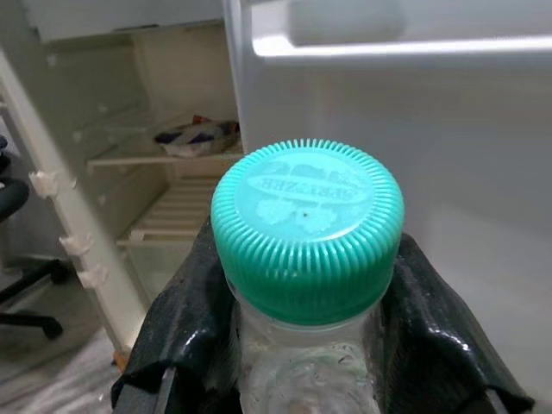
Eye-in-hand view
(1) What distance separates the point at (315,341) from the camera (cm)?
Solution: roughly 6.8 cm
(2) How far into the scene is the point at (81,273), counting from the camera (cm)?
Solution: roughly 67.4 cm
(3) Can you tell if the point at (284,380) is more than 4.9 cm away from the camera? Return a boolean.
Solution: true
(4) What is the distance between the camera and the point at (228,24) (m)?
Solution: roughly 0.286 m
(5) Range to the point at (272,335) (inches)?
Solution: roughly 2.7 in
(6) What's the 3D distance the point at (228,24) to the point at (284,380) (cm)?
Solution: roughly 28.5 cm
